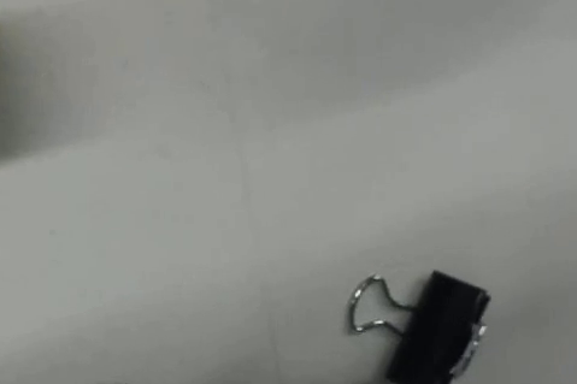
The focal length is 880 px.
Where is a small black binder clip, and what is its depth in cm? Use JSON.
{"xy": [440, 337], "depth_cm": 23.3}
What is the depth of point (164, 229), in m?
0.20
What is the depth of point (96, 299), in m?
0.20
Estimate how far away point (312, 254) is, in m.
0.22
